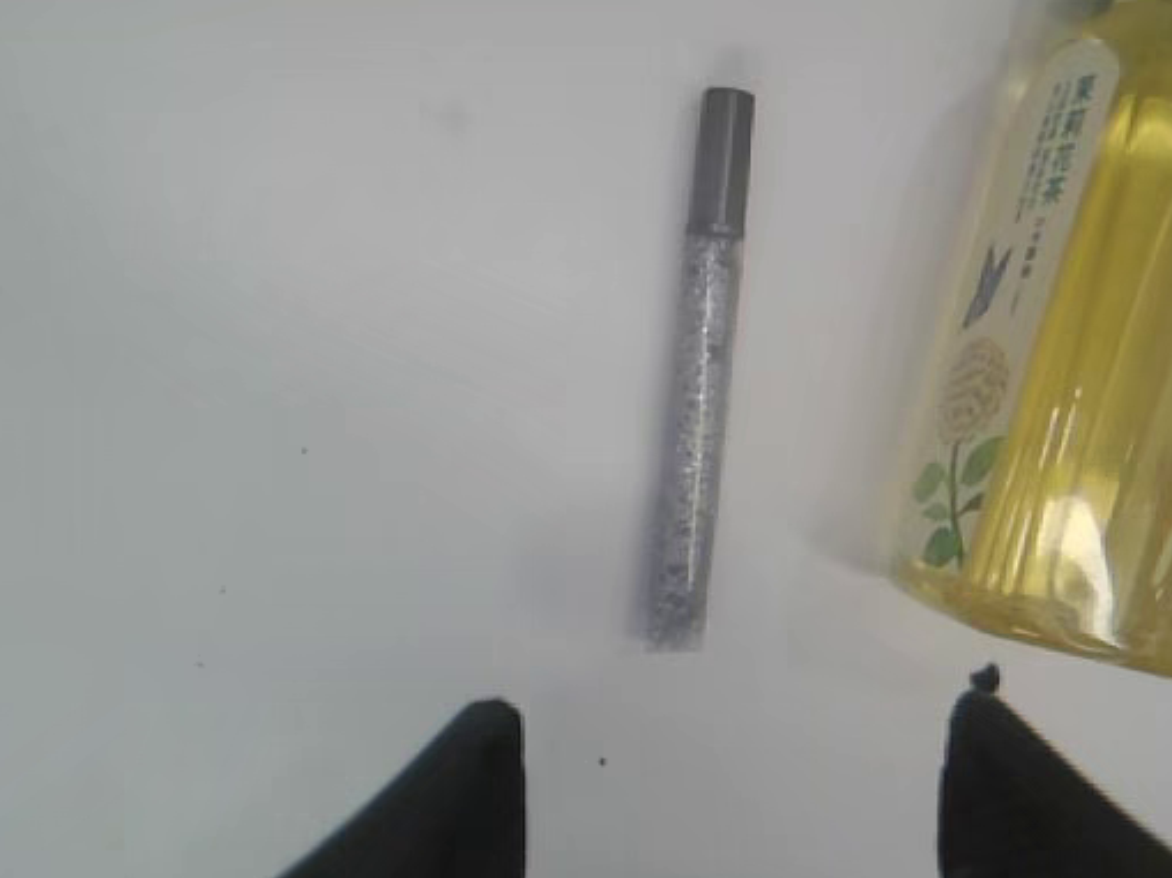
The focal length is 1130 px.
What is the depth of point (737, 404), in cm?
27.0
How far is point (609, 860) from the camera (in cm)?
27.6
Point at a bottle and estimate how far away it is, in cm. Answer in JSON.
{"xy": [1104, 358], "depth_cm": 23.1}
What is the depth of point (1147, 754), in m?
0.30
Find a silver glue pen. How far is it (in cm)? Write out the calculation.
Pixel: (694, 383)
Edge pixels: (672, 651), (731, 87)
Size in pixels = √((731 − 672)² + (651 − 87)²) = 567 px
Real size ≈ 12.8 cm
Distance from the camera = focal length × real size / size in pixels = 1130 × 12.8 / 567 = 25.5 cm
